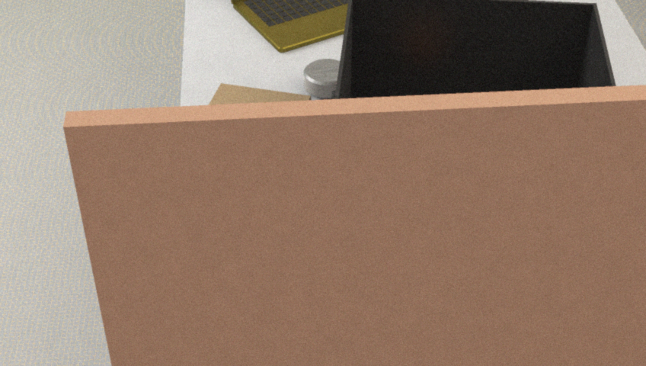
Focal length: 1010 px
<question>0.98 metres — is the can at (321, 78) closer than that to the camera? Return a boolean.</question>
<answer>False</answer>
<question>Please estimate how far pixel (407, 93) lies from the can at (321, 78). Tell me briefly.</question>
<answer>Close to 0.15 metres.</answer>
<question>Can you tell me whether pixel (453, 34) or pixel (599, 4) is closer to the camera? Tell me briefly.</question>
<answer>Pixel (453, 34), by the look of it.</answer>
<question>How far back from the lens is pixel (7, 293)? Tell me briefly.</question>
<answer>Looks like 2.28 metres.</answer>
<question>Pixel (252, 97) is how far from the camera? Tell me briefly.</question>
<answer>1.73 metres, roughly.</answer>
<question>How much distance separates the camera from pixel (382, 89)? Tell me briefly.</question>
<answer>Roughly 1.77 metres.</answer>
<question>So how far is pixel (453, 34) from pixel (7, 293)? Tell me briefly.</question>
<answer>Close to 1.21 metres.</answer>
